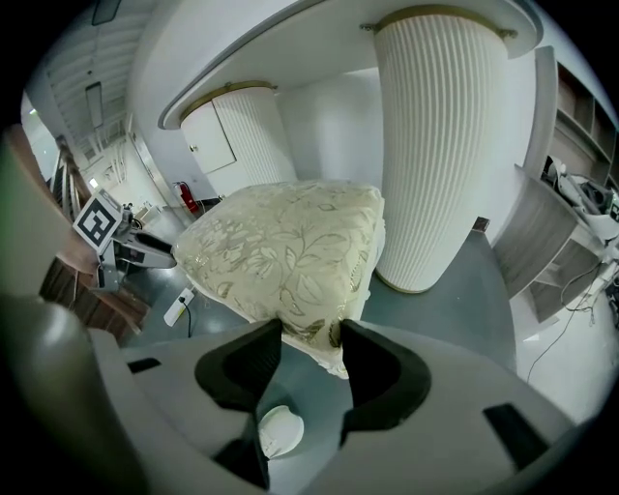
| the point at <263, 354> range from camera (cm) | 7 |
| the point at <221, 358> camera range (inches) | 2 |
